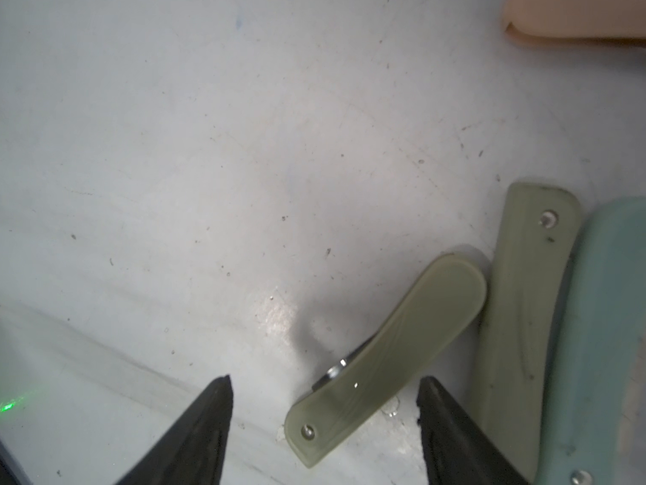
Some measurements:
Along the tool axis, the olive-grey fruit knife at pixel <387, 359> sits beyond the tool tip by 0.6 in.
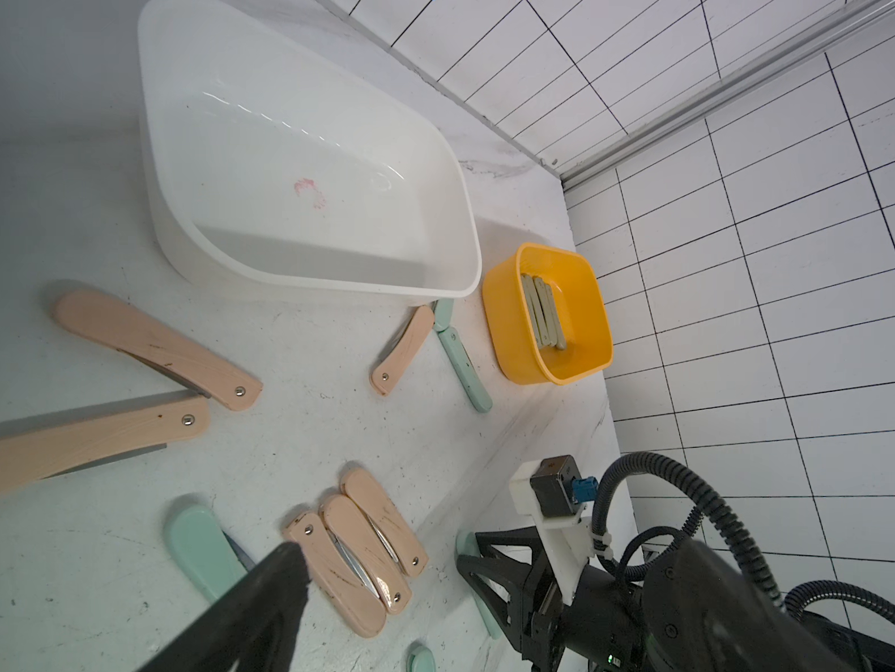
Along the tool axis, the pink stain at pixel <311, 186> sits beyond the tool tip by 10.7 in.
